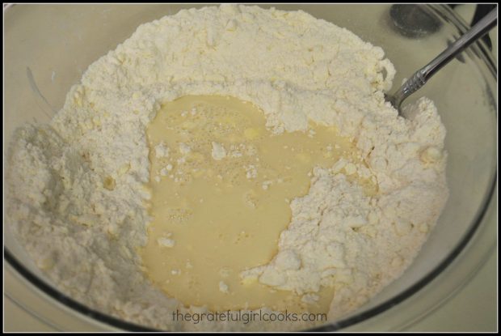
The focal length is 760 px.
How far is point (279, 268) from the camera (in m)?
0.36
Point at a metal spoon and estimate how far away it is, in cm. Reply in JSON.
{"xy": [442, 60], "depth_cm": 38.4}
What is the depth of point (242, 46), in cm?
43.4
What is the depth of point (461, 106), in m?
0.40
